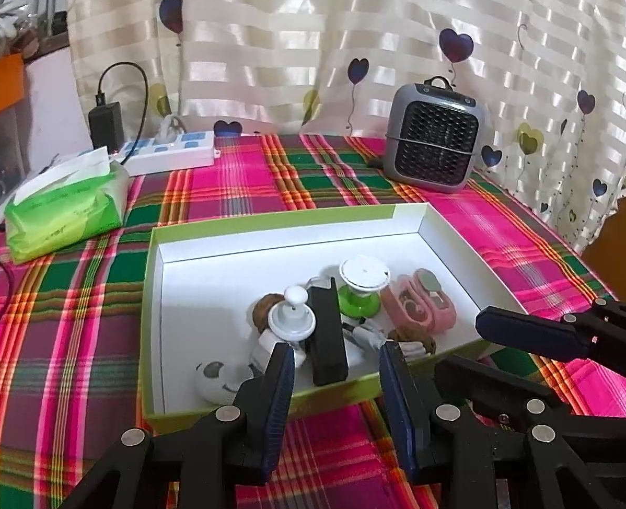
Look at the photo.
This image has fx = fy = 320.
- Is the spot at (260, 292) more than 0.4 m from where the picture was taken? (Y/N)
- N
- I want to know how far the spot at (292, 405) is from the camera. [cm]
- 14.0 cm
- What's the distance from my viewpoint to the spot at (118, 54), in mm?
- 329 mm
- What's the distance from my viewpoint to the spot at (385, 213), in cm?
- 27.7 cm
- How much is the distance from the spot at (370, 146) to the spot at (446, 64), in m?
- 0.219 m
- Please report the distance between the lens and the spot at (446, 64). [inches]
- 18.5 in
